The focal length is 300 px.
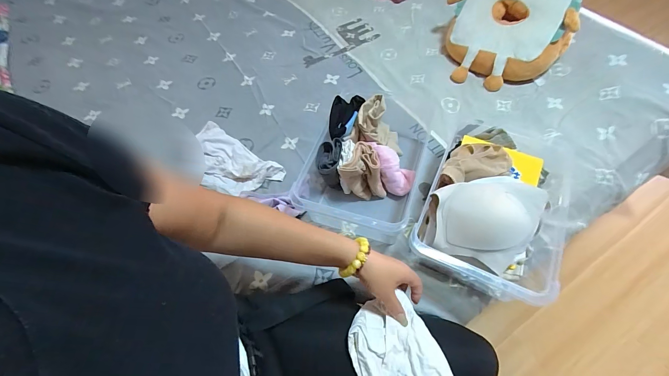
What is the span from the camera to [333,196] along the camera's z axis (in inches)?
27.78

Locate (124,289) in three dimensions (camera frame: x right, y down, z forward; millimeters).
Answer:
(-134, 64, 189)

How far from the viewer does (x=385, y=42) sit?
0.944m

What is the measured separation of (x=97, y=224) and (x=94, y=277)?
36 mm

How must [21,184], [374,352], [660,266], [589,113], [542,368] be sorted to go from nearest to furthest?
[21,184], [374,352], [589,113], [542,368], [660,266]

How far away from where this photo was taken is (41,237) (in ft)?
0.544

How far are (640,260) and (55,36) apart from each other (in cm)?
223.2

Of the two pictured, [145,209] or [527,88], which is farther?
[527,88]

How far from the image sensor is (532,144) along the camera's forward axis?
660mm

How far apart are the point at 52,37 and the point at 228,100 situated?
0.849 m

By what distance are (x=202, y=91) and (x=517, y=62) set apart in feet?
2.883

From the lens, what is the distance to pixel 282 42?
38.90 inches

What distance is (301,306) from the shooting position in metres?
0.472

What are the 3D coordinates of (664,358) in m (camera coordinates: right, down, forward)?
(0.947, 0.491, 0.852)

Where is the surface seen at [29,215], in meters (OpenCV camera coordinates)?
(-0.172, 0.015, 0.168)

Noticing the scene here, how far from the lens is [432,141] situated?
73.5 centimetres

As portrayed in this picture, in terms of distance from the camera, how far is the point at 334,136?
644 mm

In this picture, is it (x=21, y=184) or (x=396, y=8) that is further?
(x=396, y=8)

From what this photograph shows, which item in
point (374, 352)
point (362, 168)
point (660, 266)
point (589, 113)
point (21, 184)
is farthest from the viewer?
point (660, 266)

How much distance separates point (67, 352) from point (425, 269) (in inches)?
21.60

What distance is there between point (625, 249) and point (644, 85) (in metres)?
0.585

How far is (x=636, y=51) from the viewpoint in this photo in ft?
2.508

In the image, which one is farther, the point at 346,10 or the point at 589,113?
the point at 346,10
